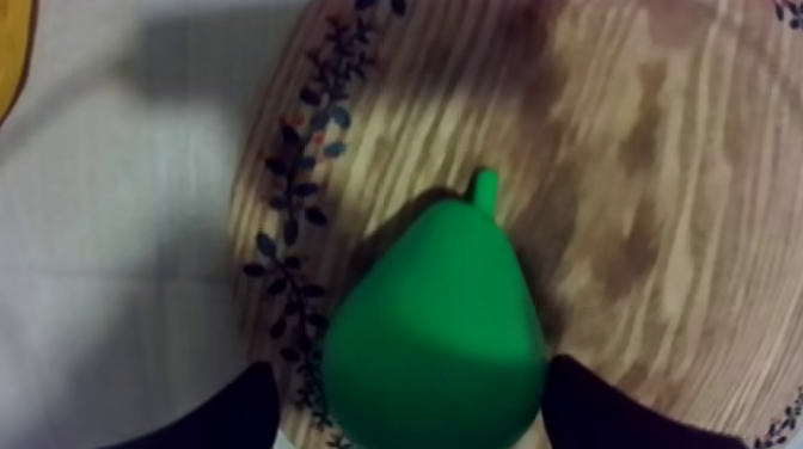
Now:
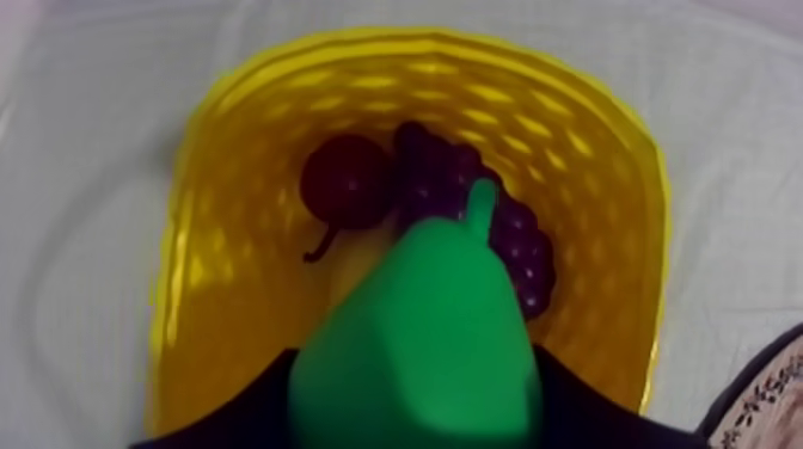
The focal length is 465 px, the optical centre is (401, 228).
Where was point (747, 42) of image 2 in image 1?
out of view
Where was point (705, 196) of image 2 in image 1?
out of view
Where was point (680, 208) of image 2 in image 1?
out of view
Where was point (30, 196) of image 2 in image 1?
out of view
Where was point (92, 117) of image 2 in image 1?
out of view
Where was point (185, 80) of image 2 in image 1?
out of view
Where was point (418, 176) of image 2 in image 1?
out of view
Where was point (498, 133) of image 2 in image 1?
out of view
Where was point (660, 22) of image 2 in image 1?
out of view
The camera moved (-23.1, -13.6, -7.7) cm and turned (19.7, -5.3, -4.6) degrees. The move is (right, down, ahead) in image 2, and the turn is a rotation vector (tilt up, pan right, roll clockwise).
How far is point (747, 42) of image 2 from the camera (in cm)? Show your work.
Match in image 1: out of view, so can't triangulate
Estimated depth ≈ 29.3 cm
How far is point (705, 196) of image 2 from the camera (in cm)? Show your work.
Match in image 1: out of view, so can't triangulate
Estimated depth ≈ 28.4 cm
